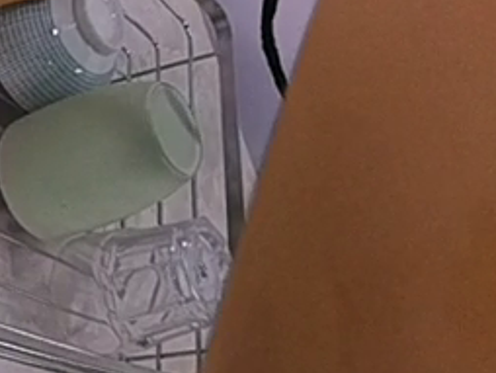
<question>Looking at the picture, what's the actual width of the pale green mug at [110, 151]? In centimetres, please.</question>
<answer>Somewhere near 7.4 cm.</answer>
